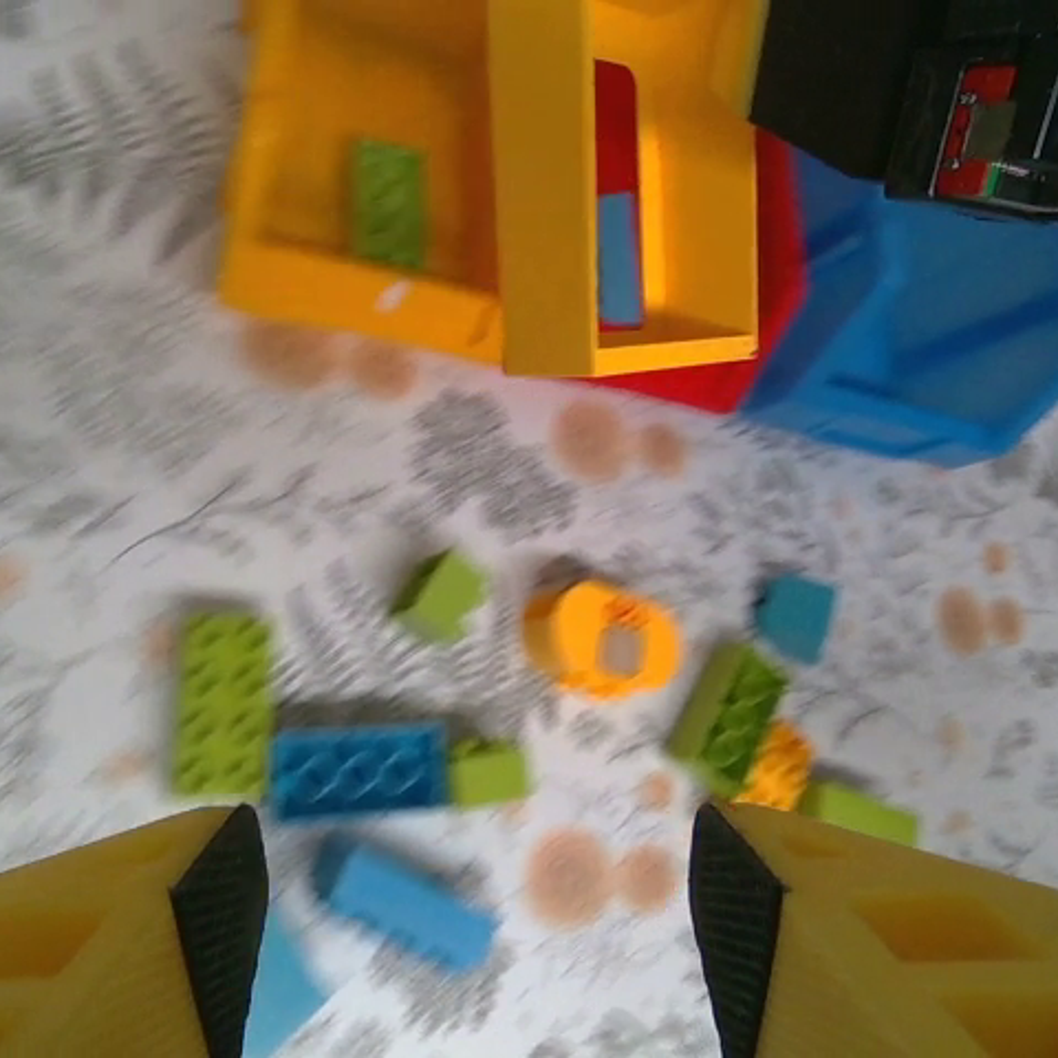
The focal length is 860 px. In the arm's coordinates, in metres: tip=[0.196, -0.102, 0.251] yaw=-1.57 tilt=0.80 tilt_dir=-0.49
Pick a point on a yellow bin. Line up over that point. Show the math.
Yellow bin: pixel (470, 82)
Spot straight below the gripper: (189, 772)
Gap right in the picture: about 0.112 m
Gap up in the picture: about 0.318 m
Picture right, in the arm's axes = (cos(yaw), sin(yaw)) = (cos(-1.57), sin(-1.57)) = (0.001, -1.000)
Picture up, in the arm's axes = (-sin(yaw), cos(yaw)) = (1.000, 0.001)
Move = gap right * picture right + gap up * picture up = 0.112 * (0.001, -1.000) + 0.318 * (1.000, 0.001) = (0.318, -0.112) m
Target = tip + move = (0.196, -0.102) + (0.318, -0.112) = (0.514, -0.214) m
Distance to move = sqrt(0.318^2 + (-0.112)^2) = 0.337 m
Lined up already (within 0.02 m)? 0.337 >= 0.02, so no
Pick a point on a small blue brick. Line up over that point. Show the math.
Small blue brick: pixel (362, 882)
Spot straight below the gripper: (189, 772)
Gap right in the picture: about 0.058 m
Gap up in the picture: about -0.038 m
Picture right, in the arm's axes = (cos(yaw), sin(yaw)) = (cos(-1.57), sin(-1.57)) = (0.001, -1.000)
Picture up, in the arm's axes = (-sin(yaw), cos(yaw)) = (1.000, 0.001)
Move = gap right * picture right + gap up * picture up = 0.058 * (0.001, -1.000) + (-0.038) * (1.000, 0.001) = (-0.038, -0.058) m
Target = tip + move = (0.196, -0.102) + (-0.038, -0.058) = (0.158, -0.160) m
Distance to move = sqrt((-0.038)^2 + (-0.058)^2) = 0.069 m
Lined up already (within 0.02 m)? 0.069 >= 0.02, so no
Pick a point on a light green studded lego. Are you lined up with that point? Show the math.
Light green studded lego: pixel (225, 695)
Spot straight below the gripper: (189, 772)
Gap right in the picture: about 0.011 m
Gap up in the picture: about 0.026 m
Picture right, in the arm's axes = (cos(yaw), sin(yaw)) = (cos(-1.57), sin(-1.57)) = (0.001, -1.000)
Picture up, in the arm's axes = (-sin(yaw), cos(yaw)) = (1.000, 0.001)
Move = gap right * picture right + gap up * picture up = 0.011 * (0.001, -1.000) + 0.026 * (1.000, 0.001) = (0.026, -0.011) m
Target = tip + move = (0.196, -0.102) + (0.026, -0.011) = (0.222, -0.113) m
Distance to move = sqrt(0.026^2 + (-0.011)^2) = 0.028 m
Lined up (within 0.02 m)? 0.028 >= 0.02, so no
